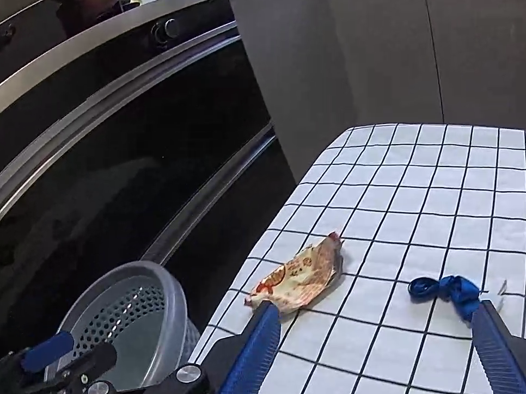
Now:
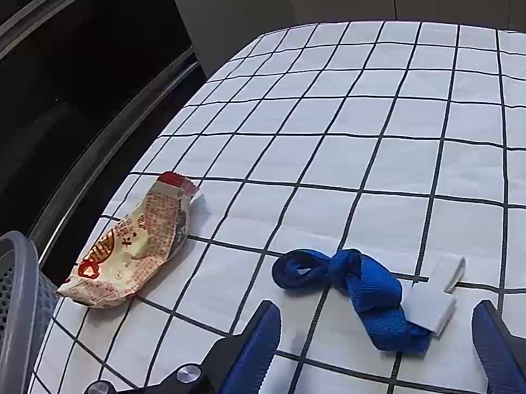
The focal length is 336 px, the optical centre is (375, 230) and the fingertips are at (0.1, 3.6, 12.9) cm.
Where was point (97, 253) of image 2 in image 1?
[271, 280]
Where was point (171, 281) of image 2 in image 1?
[331, 299]
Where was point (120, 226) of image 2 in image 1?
[290, 263]
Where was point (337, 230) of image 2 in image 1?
[438, 269]
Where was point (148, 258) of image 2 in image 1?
[312, 284]
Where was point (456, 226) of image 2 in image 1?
[501, 265]
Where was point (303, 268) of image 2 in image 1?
[425, 286]
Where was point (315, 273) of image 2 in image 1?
[431, 288]
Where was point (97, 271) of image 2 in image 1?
[271, 291]
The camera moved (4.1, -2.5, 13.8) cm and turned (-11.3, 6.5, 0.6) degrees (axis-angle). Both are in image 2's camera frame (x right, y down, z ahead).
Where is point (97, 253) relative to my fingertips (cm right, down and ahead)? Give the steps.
Match in image 1: (271, 280)
Lens distortion: too large to triangulate
Depth by eye ≈ 15.5 cm
Right of the camera ≈ -17.4 cm
Down from the camera ≈ 1.5 cm
From the fingertips = (right, down, depth) - fingertips = (-17.4, 1.5, 15.5) - (0.1, 3.6, 12.9) = (-17.5, -2.1, 2.6) cm
Is that point where the fingertips would close? no
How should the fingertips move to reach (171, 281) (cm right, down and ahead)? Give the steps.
Match in image 1: (331, 299)
Lens distortion: too large to triangulate
Depth by eye ≈ 16.3 cm
Right of the camera ≈ -11.5 cm
Down from the camera ≈ 2.9 cm
From the fingertips = (right, down, depth) - fingertips = (-11.5, 2.9, 16.3) - (0.1, 3.6, 12.9) = (-11.6, -0.7, 3.4) cm
Is that point where the fingertips would close? no
